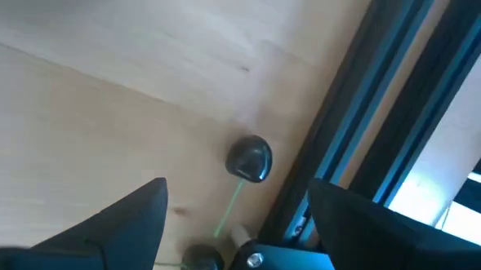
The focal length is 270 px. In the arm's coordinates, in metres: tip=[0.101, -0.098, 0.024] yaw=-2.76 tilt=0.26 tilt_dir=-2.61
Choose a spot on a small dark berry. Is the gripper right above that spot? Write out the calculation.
Small dark berry: pixel (250, 157)
Spot straight below the gripper: (218, 156)
Error right in the picture ≈ 0.012 m
Error up in the picture ≈ 0.004 m
Picture right, in the arm's axes = (cos(yaw), sin(yaw)) = (cos(-2.76), sin(-2.76)) = (-0.928, -0.372)
Picture up, in the arm's axes = (-sin(yaw), cos(yaw)) = (0.372, -0.928)
Move = error right × picture right + error up × picture up = 0.012 × (-0.928, -0.372) + 0.004 × (0.372, -0.928) = (-0.010, -0.008) m
Goal = tip + move = (0.101, -0.098) + (-0.010, -0.008) = (0.091, -0.106) m
Length of the move = √((-0.010)² + (-0.008)²) = 0.013 m
Lined up (within 0.02 m)? 0.013 < 0.02, so yes
